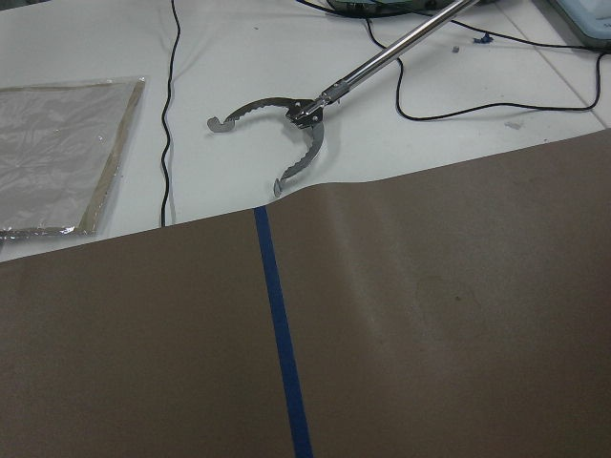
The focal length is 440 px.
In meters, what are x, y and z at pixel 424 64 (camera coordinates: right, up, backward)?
(0.165, 0.233, -0.619)

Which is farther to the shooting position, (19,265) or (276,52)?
(276,52)

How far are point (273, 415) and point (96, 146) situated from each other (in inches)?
17.78

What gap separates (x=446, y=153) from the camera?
521mm

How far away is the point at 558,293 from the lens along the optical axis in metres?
0.297

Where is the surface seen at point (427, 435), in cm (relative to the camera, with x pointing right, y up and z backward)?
(7.0, -11.7, -25.5)

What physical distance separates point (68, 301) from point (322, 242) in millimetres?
195

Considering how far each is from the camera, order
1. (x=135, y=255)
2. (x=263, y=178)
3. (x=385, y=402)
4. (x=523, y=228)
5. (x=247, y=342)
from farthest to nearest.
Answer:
(x=263, y=178)
(x=135, y=255)
(x=523, y=228)
(x=247, y=342)
(x=385, y=402)

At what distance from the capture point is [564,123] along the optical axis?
531 mm

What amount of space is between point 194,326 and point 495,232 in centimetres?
22.8

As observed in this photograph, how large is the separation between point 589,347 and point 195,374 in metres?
0.250

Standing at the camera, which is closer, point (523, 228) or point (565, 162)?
point (523, 228)

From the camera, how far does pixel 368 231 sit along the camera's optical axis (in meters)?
0.340

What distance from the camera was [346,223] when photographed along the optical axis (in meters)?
0.345

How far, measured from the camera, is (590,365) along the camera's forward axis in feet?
0.880

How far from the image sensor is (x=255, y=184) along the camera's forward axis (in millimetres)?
521

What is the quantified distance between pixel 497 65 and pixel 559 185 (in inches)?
12.85

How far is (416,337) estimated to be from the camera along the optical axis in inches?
11.38

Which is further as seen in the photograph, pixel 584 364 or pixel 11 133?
pixel 11 133

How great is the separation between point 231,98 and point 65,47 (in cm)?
34.1

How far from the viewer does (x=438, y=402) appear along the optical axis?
0.265 meters

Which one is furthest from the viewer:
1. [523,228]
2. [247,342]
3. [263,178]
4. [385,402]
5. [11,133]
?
[11,133]

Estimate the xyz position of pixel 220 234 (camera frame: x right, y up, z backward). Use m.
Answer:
(-0.068, -0.002, -0.353)
